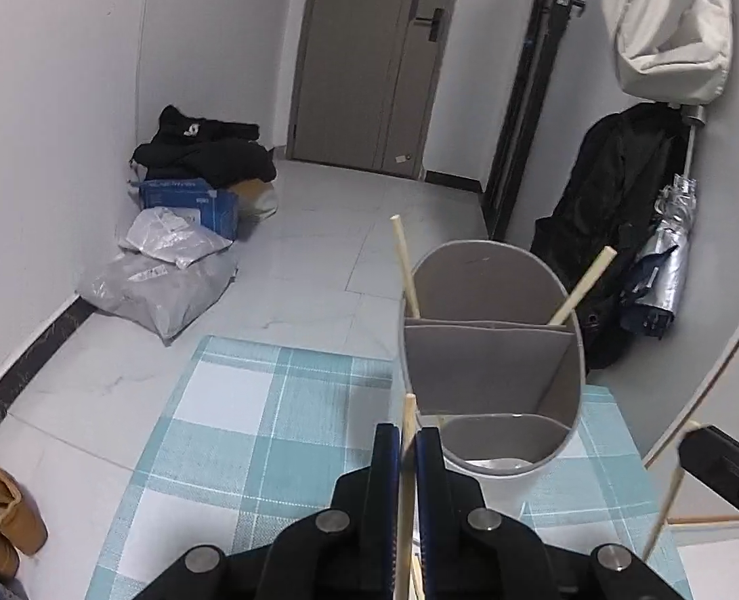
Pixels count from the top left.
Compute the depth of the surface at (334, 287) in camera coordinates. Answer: Around 135.3 centimeters.
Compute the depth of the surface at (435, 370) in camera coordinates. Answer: Around 23.9 centimeters.
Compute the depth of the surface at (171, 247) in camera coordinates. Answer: Around 112.8 centimeters.
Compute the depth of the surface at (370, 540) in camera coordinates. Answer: Around 7.1 centimeters.
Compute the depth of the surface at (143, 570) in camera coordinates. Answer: Around 19.9 centimeters.
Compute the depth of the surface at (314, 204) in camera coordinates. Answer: Around 196.4 centimeters.
